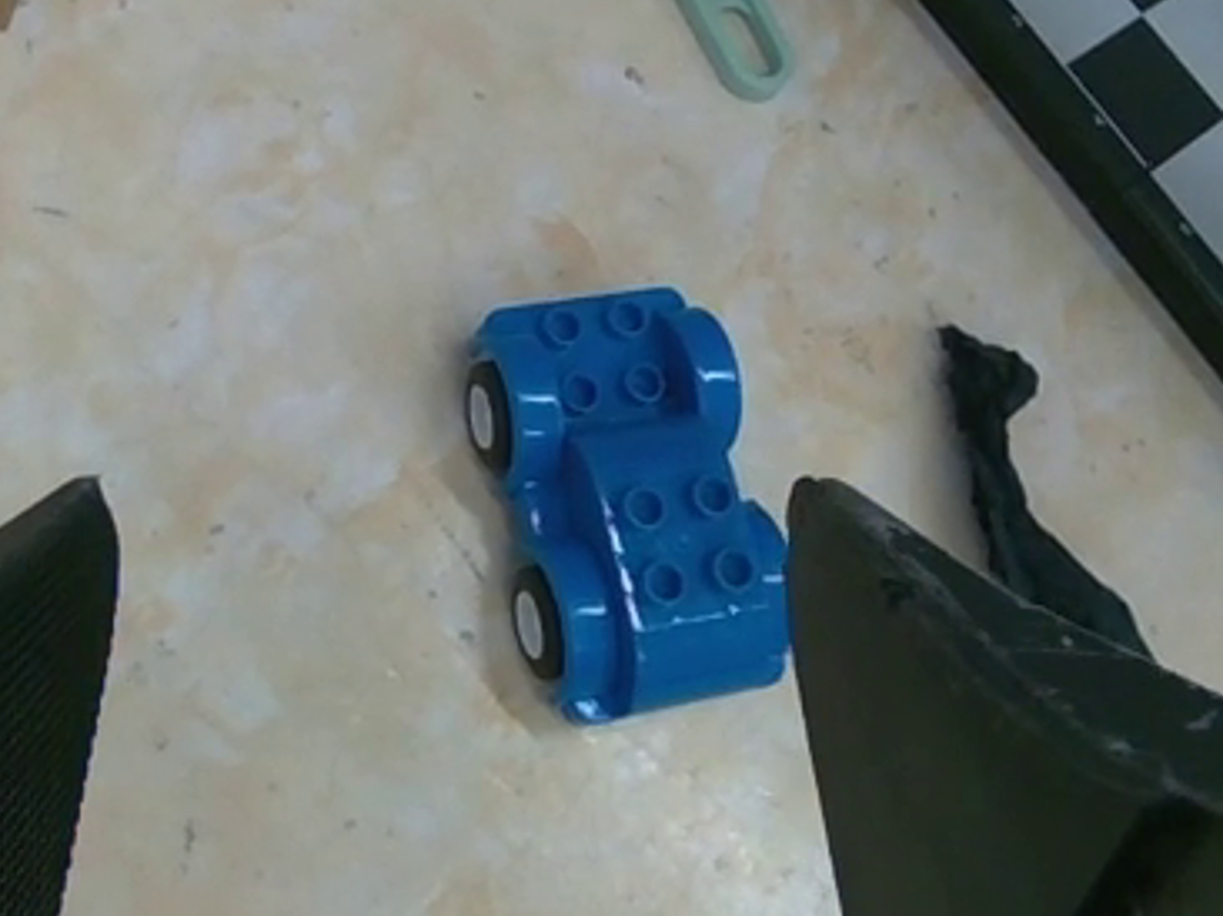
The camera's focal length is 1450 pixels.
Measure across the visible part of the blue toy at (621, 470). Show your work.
Actual size ≈ 9.3 cm
Opposite edges: (582, 300), (675, 700)
Size in the image = √((675 − 582)² + (700 − 300)²) = 411 px
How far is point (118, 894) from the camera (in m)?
0.291
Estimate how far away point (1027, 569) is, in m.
0.350
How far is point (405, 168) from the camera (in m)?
0.364
